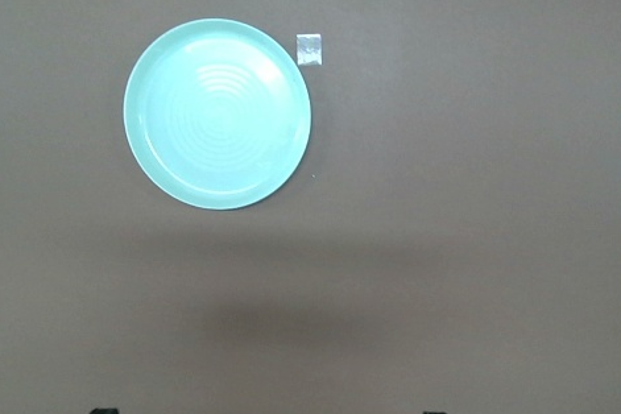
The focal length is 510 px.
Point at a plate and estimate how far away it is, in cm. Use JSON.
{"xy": [216, 98], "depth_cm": 51.1}
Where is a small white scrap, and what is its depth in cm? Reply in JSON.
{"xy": [310, 40], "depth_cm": 50.4}
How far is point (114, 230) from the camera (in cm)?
53.9
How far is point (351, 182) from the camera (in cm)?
53.1
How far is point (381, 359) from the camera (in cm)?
56.8
